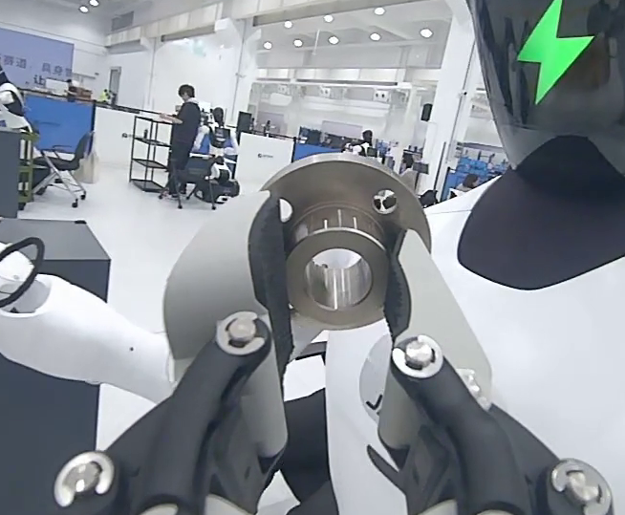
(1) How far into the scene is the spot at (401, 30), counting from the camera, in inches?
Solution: Approximately 275.8 in
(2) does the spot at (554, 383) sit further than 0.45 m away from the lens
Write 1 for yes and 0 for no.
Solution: 0
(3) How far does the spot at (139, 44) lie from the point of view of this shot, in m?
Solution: Approximately 7.651 m
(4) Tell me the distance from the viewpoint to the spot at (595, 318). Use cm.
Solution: Approximately 24.6 cm
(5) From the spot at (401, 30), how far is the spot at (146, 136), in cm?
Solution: Approximately 424.5 cm
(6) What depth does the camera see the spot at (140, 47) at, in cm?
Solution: Approximately 763.7 cm
